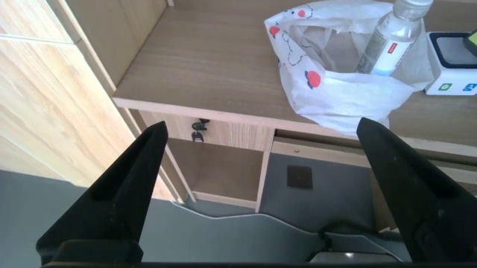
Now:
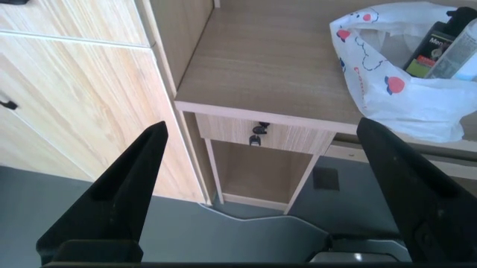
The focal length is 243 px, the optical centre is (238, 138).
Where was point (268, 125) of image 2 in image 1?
[208, 121]
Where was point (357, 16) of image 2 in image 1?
[292, 12]
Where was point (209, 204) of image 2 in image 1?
[180, 202]
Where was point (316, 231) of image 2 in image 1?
[287, 229]
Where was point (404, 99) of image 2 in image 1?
[323, 93]
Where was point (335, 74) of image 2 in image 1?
[274, 71]
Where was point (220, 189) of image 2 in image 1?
[188, 187]
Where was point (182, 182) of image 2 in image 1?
hidden
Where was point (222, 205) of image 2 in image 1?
[194, 203]
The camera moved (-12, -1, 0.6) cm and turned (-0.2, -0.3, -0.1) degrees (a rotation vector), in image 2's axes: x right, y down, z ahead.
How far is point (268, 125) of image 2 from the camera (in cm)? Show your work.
Match in image 1: (208, 121)
Lens distortion: small
Without the rotation = (208, 121) rotated by (0.2, 0.3, 0.1) degrees = (209, 120)
Shift in x = 209 - 268 = -59 px
Pixels from centre = 209 - 238 = -29 px
Depth = (focal length × move right - pixels from centre × move ahead) / shift = (243 × (-12) - (-29) × 0.6) / (-59) = (-2916 - (-17.4)) / (-59) = -2898.6 / (-59) = 49.1 cm
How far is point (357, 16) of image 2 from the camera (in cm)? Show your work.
Match in image 1: (292, 12)
Lens distortion: small
Without the rotation = (292, 12) rotated by (0.2, 0.3, 0.1) degrees = (294, 11)
Shift in x = 294 - 357 = -63 px
Pixels from centre = 294 - 238 = 56 px
Depth = (focal length × move right - pixels from centre × move ahead) / shift = (243 × (-12) - 56 × 0.6) / (-63) = (-2916 - 33.6) / (-63) = -2949.6 / (-63) = 46.8 cm
